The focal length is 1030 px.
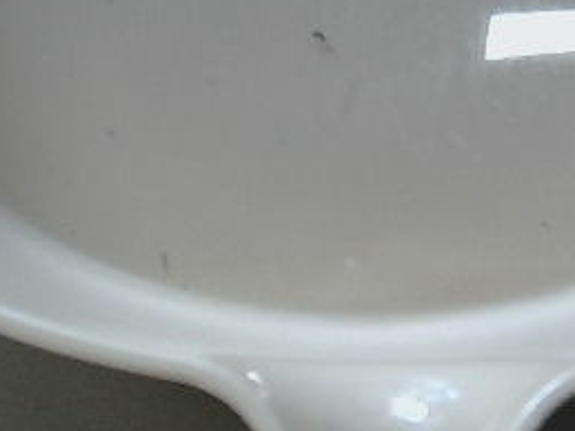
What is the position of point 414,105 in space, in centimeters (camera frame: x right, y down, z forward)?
(2.5, -2.2, 20.5)

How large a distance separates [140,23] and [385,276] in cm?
7.0

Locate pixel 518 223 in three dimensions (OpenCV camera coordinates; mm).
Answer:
(45, 2, 201)

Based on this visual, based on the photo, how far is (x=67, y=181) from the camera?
20.3cm

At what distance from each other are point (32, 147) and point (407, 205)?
7.4 centimetres

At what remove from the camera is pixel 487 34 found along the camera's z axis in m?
0.21

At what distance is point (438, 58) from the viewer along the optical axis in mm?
206

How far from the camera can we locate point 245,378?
0.451 feet

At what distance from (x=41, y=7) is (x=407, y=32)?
2.88 inches

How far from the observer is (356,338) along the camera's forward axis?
18.9 centimetres

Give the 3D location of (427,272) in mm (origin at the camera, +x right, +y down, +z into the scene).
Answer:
(27, 11, 199)

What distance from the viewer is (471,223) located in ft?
0.66

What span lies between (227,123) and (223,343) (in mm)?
46

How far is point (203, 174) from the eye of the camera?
203 millimetres

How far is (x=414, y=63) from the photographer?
0.676 ft

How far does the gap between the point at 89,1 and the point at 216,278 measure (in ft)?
0.20

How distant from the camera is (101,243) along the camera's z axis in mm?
201
